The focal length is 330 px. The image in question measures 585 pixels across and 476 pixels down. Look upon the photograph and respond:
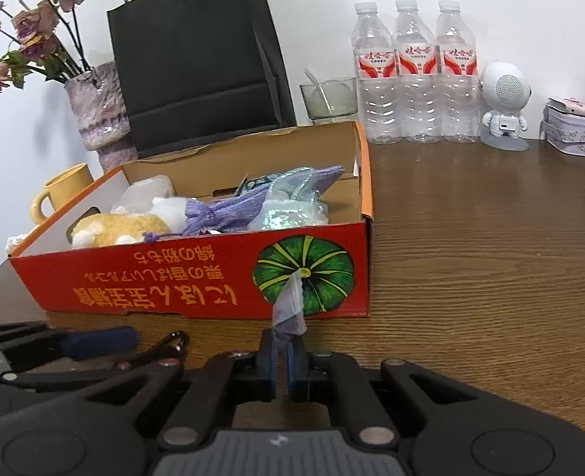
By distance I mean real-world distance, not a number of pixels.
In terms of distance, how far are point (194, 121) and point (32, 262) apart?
0.326 metres

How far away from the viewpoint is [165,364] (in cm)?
8.3

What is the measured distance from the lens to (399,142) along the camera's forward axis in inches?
19.71

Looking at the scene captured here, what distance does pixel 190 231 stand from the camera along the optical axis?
26.6 cm

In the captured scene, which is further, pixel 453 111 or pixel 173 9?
pixel 453 111

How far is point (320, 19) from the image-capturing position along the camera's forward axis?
1.493 ft

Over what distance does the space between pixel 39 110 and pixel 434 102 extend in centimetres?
91.1

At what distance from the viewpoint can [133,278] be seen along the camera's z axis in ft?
0.704

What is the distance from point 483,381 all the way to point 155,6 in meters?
0.587

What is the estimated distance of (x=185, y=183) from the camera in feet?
1.404

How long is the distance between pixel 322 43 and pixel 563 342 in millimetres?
516

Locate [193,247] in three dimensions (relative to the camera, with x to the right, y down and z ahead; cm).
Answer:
(-5.8, 0.5, 19.0)

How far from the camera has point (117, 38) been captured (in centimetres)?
42.0

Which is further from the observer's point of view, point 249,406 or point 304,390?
point 249,406

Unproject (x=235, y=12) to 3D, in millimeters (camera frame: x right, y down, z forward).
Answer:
(-73, -305, 370)

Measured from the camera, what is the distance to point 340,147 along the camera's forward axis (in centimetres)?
37.2

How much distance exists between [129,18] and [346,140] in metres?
0.402

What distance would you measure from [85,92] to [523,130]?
2.425 feet

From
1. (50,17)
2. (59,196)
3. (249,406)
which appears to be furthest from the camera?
(59,196)

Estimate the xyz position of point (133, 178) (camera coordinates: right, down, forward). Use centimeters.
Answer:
(-22.7, -8.7, 43.5)

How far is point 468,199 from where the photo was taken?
0.314 metres

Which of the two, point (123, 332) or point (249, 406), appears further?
point (123, 332)

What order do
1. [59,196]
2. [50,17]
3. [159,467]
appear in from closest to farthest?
[159,467]
[50,17]
[59,196]
